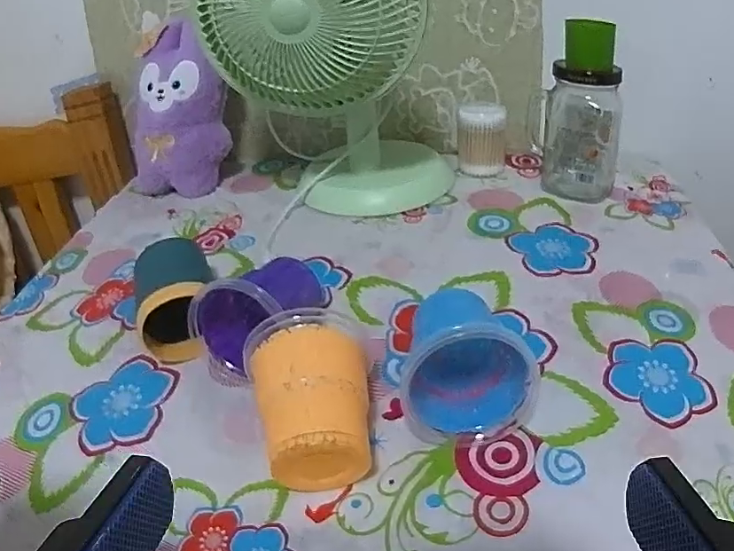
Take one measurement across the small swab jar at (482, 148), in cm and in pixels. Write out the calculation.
Physical span ≈ 8.6 cm
Edges: (482, 102), (482, 177)
Apparent span = 177 - 102 = 75 px
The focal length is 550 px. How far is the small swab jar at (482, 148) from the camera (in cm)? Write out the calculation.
Distance from the camera = focal length × physical span / apparent span = 550 × 8.6 / 75 = 63.1 cm
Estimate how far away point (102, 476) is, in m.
0.296
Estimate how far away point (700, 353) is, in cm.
35.2
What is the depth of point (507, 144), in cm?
65.9
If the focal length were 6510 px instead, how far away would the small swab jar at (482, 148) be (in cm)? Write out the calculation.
Distance from the camera = focal length × physical span / apparent span = 6510 × 8.6 / 75 = 746.5 cm
